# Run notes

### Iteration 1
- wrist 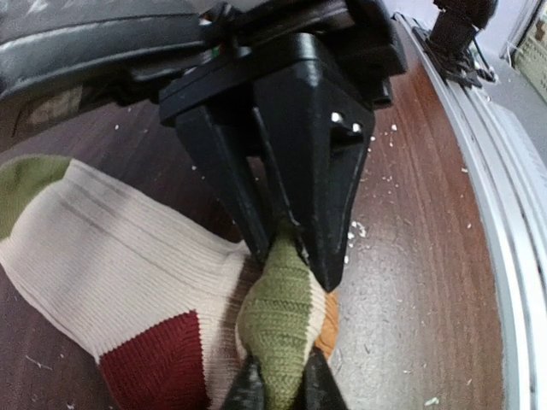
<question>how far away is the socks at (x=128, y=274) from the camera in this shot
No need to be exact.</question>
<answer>Approximately 5 in</answer>

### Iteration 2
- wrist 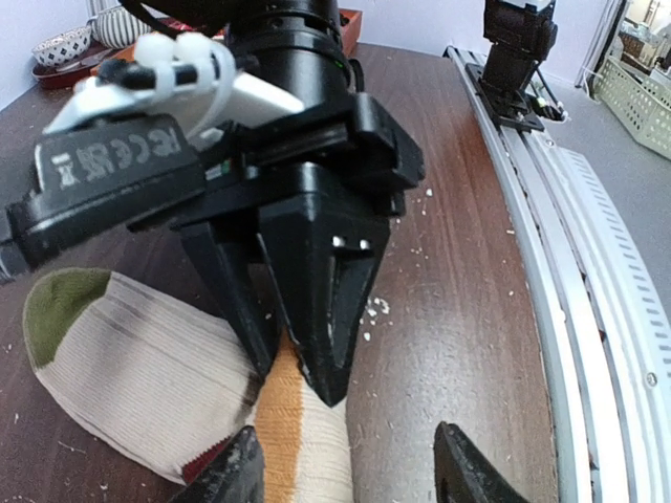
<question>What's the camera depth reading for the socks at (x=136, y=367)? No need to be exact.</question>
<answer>Approximately 6 in</answer>
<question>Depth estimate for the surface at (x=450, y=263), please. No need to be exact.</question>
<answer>Approximately 9 in</answer>
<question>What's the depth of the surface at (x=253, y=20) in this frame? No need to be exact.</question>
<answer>Approximately 5 in</answer>

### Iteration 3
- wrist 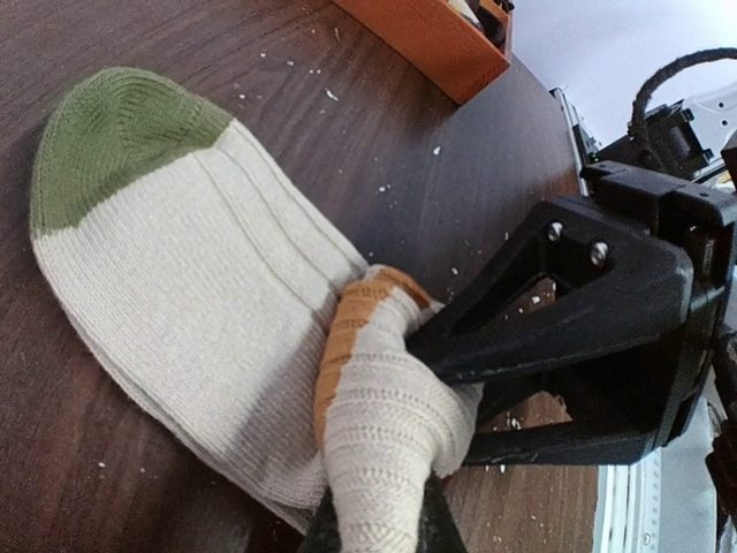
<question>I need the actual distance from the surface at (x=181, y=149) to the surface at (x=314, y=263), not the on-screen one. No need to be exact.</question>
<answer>Approximately 2 in</answer>
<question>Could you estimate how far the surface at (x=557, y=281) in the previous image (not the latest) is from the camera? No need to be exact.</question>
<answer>Approximately 8 in</answer>
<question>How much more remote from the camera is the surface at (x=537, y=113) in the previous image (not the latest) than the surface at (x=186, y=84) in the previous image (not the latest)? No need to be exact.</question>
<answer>Approximately 13 in</answer>

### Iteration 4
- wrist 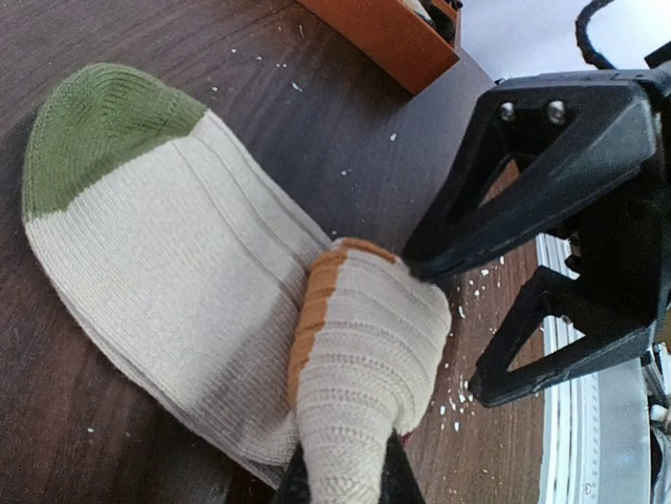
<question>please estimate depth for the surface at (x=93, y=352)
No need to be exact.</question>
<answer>Approximately 3 in</answer>
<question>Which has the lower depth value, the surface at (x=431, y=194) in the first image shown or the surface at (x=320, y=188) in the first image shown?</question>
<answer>The surface at (x=320, y=188) in the first image shown</answer>
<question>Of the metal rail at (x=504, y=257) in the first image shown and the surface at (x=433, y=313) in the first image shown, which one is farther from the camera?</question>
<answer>The metal rail at (x=504, y=257) in the first image shown</answer>
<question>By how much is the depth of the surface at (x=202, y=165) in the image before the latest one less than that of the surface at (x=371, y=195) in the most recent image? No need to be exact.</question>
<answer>3 in</answer>
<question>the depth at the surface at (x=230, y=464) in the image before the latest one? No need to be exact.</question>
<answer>Approximately 3 in</answer>
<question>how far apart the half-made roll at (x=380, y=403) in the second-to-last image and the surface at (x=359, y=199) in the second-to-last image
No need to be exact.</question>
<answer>Approximately 4 in</answer>
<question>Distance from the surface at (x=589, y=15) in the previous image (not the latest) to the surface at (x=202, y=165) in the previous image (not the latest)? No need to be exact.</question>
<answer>Approximately 24 in</answer>
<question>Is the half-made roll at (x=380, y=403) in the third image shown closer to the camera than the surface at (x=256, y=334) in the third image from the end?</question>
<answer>Yes</answer>
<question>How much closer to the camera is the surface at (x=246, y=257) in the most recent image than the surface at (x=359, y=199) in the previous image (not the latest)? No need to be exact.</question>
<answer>2 in</answer>
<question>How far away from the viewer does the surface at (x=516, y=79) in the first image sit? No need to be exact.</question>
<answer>Approximately 16 in</answer>
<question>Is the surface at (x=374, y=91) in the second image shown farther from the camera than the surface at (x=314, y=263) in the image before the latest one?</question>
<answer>Yes</answer>
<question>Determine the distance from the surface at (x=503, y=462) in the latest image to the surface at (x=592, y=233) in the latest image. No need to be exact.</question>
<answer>Approximately 5 in</answer>
